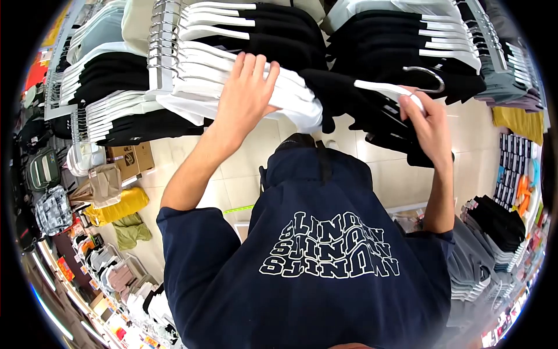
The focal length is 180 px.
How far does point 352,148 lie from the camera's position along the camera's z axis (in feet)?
4.391

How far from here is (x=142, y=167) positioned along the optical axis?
1.602 metres

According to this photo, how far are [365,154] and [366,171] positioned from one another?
922 millimetres

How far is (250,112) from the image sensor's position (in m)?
0.249

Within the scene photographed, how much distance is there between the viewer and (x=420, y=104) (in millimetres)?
186

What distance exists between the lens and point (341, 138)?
1.338 metres

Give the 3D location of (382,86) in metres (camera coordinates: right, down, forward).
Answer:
(0.148, -0.131, 0.213)

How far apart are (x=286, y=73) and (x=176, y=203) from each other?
12.60 inches

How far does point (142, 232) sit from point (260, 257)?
3298 mm

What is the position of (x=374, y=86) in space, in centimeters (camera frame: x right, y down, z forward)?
(14.1, -13.5, 22.6)

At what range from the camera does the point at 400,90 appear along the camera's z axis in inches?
7.46

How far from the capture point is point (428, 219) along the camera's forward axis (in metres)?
0.289

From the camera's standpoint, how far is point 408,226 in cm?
140.2

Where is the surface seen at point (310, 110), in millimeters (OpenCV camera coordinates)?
(56, -130, 346)

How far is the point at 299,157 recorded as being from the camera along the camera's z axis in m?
0.477
